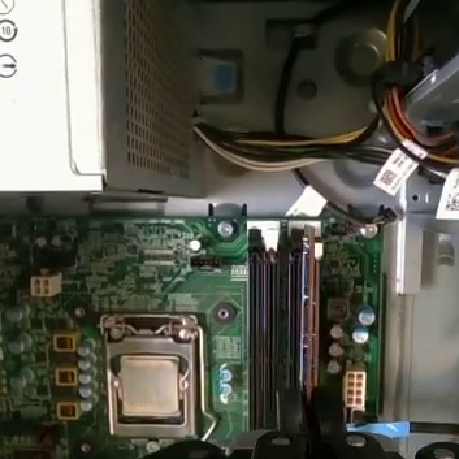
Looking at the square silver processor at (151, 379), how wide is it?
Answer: That'd be about 31 mm.
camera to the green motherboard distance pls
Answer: Estimated at 268 mm.
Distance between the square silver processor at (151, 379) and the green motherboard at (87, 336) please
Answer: Straight line: 40 mm.
